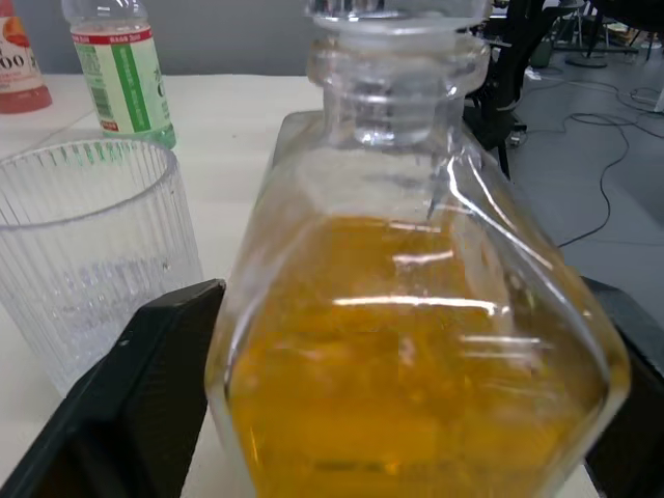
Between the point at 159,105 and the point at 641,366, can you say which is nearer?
the point at 641,366

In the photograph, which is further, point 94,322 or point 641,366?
point 94,322

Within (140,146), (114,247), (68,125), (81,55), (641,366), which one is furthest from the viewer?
(68,125)

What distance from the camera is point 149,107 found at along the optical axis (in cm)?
35.8

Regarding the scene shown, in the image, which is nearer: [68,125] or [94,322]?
[94,322]

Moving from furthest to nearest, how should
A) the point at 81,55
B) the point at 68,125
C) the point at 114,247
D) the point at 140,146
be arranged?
the point at 68,125, the point at 81,55, the point at 140,146, the point at 114,247

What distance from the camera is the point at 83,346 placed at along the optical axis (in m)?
0.136

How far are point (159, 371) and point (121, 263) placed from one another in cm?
7.6

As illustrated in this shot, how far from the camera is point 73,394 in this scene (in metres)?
0.061

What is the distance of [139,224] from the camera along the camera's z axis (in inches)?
4.95

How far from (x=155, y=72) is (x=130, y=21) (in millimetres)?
42

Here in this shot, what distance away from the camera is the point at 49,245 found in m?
0.113

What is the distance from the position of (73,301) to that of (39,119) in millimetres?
444

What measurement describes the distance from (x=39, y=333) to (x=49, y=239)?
4.2 centimetres

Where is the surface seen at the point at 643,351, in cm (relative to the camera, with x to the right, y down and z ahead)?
(4.8, 1.6, 6.2)

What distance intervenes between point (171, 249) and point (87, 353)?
0.045m

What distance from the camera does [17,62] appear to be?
1.500 ft

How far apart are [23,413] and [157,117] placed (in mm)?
275

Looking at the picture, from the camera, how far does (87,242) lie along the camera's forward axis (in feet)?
0.384

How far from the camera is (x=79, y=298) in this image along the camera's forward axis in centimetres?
12.6

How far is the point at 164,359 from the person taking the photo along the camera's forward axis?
0.213 feet

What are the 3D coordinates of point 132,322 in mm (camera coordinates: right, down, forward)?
(-34, 13, 70)

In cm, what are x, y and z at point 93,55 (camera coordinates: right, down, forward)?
(-19.1, -15.6, 32.5)
